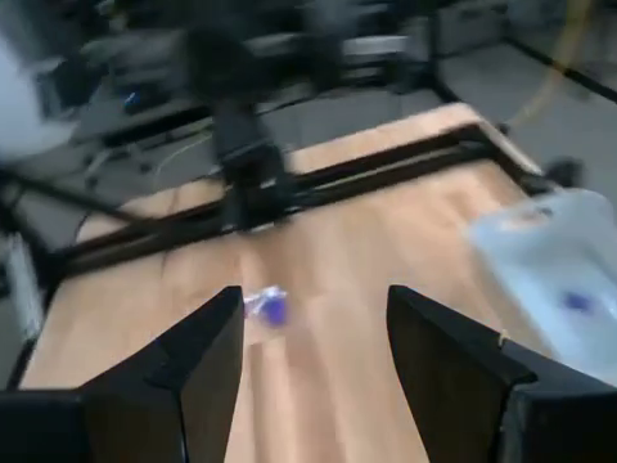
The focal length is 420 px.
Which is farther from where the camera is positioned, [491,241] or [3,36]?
[3,36]

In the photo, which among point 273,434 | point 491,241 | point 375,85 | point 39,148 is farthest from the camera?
point 39,148

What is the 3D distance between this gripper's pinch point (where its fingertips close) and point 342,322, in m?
0.406

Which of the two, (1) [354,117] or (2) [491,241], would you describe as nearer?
(2) [491,241]

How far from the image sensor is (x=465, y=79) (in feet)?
8.840

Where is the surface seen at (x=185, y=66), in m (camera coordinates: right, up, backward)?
(-0.068, 0.091, -0.225)

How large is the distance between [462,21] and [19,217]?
360.0 centimetres

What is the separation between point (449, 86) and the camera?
265.8cm

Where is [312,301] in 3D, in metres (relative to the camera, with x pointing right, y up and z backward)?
(0.005, -0.090, -0.536)

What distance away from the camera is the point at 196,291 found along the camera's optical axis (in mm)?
595

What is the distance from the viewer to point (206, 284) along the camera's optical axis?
60.0 cm

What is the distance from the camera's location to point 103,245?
70.2 centimetres

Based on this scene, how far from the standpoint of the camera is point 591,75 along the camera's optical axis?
2359mm

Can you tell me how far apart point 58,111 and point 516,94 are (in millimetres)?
2719

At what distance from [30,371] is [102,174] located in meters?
2.608

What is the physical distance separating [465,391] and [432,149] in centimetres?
67.3

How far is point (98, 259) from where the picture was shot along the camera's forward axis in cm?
67.7

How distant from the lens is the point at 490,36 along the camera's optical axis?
3.051 meters

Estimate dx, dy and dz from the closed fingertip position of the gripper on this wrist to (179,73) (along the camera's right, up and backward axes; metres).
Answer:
(-0.078, 0.109, -0.124)

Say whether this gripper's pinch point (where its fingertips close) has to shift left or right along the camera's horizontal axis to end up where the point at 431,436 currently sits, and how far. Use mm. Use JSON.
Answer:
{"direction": "right", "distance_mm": 21}

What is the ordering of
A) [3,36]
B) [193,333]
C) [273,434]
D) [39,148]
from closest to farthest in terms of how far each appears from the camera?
[193,333] < [273,434] < [3,36] < [39,148]

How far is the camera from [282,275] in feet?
1.905

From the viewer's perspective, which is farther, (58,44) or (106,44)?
(58,44)

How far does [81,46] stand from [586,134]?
9.628ft

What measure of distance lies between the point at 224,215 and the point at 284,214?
0.099 m

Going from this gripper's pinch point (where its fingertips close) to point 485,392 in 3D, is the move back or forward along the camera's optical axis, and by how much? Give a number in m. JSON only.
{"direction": "back", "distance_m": 0.044}

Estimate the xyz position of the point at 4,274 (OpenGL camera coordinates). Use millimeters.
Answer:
(-540, -77, -699)
